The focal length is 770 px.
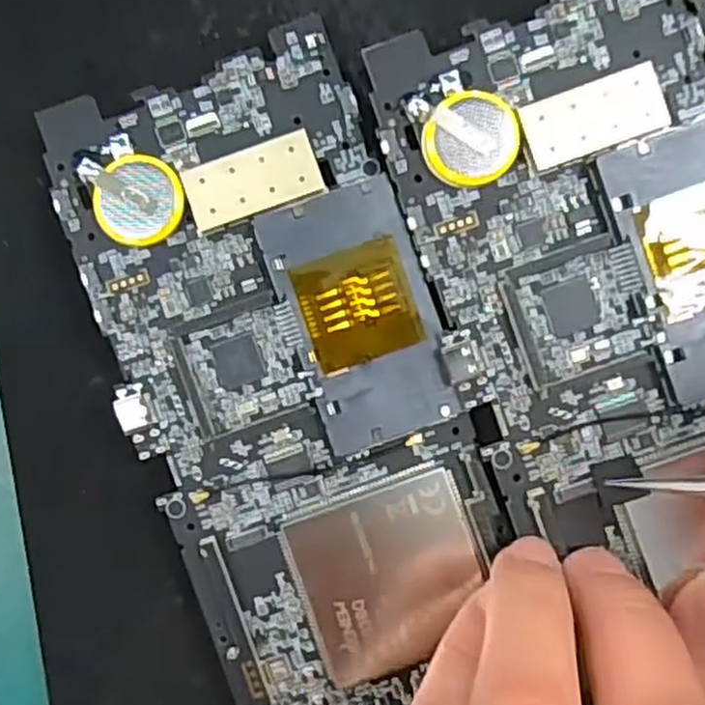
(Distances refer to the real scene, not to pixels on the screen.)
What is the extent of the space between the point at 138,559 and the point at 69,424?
3.8 cm

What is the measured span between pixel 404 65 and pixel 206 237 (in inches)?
2.27

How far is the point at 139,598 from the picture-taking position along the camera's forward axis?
18.4 centimetres

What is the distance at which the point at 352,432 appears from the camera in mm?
174

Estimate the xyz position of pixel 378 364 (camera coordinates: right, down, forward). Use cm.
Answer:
(0.5, 0.3, 17.5)

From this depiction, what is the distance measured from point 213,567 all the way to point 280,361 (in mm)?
49

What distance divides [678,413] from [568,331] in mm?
31

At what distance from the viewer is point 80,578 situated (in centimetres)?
18.4

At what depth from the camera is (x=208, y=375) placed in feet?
0.568

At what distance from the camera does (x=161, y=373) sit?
6.79 inches

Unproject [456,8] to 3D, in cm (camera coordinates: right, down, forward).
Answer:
(2.3, -7.9, 18.3)

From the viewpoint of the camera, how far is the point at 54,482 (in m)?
0.183

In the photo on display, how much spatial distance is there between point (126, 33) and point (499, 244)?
10.2 centimetres

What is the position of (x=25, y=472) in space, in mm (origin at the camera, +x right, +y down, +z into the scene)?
(-82, 30, 183)

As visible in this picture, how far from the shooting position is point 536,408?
176 millimetres

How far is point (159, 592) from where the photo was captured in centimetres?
18.3

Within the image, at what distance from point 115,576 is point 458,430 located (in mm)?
91

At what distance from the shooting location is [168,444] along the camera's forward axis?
0.565 ft
